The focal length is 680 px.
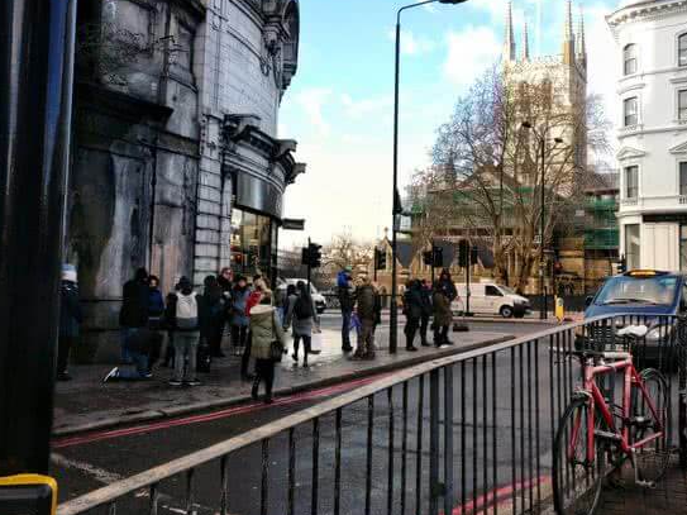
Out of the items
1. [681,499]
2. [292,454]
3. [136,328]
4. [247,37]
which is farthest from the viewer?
[247,37]

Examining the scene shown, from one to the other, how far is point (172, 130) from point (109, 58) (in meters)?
2.31

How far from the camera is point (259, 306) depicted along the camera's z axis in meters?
9.92

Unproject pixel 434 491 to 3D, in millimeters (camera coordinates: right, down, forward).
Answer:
(432, 1109, 3252)

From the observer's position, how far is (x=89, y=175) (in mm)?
13938

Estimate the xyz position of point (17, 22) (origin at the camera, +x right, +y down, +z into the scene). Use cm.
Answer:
(-82, -59, 169)

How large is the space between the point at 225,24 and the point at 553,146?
3327 cm

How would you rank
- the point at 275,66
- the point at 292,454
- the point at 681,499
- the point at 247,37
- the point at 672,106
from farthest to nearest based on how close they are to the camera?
1. the point at 672,106
2. the point at 275,66
3. the point at 247,37
4. the point at 681,499
5. the point at 292,454

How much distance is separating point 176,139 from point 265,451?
14.7 m

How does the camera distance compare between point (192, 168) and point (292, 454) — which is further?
point (192, 168)

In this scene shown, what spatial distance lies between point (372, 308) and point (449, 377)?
475 inches

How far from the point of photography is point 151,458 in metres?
6.76

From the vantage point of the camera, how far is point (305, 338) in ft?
46.2

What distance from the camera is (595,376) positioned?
198 inches

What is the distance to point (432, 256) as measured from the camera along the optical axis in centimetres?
2845

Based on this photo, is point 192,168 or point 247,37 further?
point 247,37

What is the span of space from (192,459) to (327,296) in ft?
162

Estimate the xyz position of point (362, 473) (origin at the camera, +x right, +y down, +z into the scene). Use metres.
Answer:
(0.16, 1.86, 5.90)

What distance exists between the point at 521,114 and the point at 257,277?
3730 centimetres

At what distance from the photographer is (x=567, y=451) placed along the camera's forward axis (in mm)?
4621

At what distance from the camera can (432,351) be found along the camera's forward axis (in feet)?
57.7

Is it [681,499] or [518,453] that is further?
[518,453]

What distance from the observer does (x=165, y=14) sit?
15.9 m
